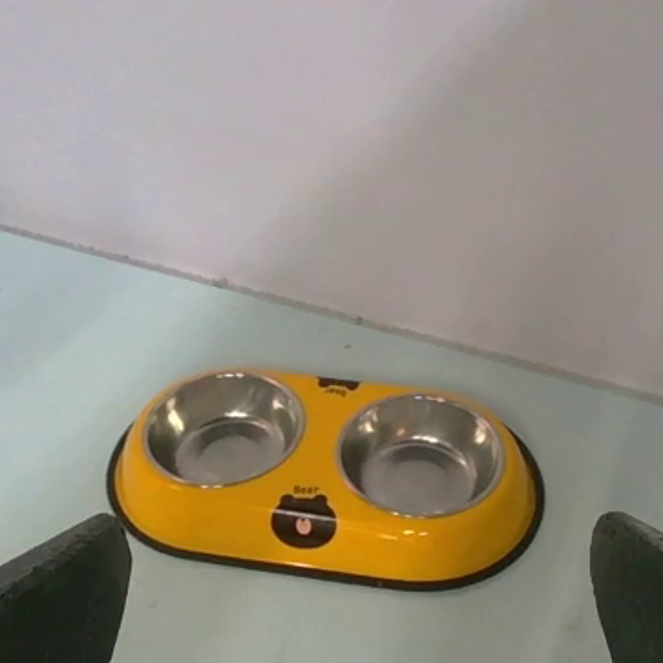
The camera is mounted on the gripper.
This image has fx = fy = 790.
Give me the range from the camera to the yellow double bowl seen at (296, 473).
63.7 centimetres

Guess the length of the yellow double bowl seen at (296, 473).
36.1 centimetres

